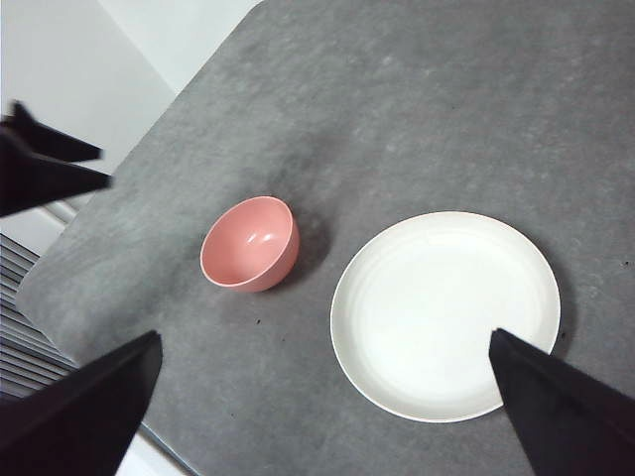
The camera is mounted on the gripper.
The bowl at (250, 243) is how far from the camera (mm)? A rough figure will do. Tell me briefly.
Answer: It's roughly 548 mm from the lens.
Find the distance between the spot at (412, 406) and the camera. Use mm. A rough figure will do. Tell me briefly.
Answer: 372 mm, roughly.
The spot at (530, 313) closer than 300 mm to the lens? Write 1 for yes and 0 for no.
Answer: 0
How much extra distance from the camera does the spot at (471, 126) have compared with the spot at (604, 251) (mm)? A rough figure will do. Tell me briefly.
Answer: About 139 mm.
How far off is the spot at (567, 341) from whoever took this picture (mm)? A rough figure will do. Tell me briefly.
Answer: It's 362 mm away.
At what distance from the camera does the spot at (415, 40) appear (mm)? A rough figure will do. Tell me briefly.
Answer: About 665 mm from the camera.
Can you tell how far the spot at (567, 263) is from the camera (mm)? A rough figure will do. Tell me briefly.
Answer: Around 396 mm.
